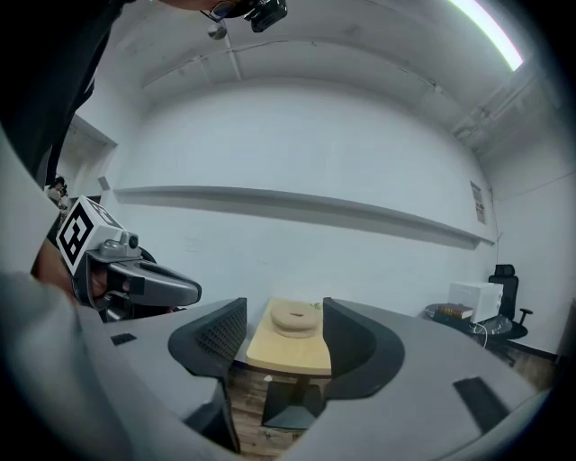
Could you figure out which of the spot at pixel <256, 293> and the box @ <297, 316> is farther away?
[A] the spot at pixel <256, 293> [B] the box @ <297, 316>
A
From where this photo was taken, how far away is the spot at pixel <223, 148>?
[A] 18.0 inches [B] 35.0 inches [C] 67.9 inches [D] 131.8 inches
B
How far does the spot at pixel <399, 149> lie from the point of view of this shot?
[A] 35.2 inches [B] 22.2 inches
A
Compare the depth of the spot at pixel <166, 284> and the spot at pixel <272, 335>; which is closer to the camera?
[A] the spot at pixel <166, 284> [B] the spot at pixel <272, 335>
A
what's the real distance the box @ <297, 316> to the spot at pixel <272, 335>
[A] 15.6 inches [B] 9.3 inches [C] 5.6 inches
C
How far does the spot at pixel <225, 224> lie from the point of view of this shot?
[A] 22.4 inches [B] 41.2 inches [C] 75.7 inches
B
